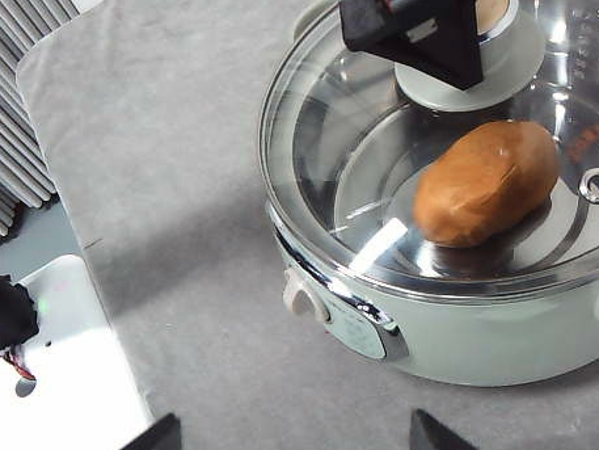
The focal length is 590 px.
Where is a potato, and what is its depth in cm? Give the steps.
Position in the image: (496, 173)
Edges: (419, 227), (551, 139)
Span in pixels = √((551 − 419)² + (227 − 139)²) = 159 px
True span ≈ 8.9 cm
Distance from the camera = focal length × true span ÷ span in pixels = 590 × 8.9 ÷ 159 = 33.0 cm
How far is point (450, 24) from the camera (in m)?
0.263
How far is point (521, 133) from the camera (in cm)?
34.2
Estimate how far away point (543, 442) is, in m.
0.358
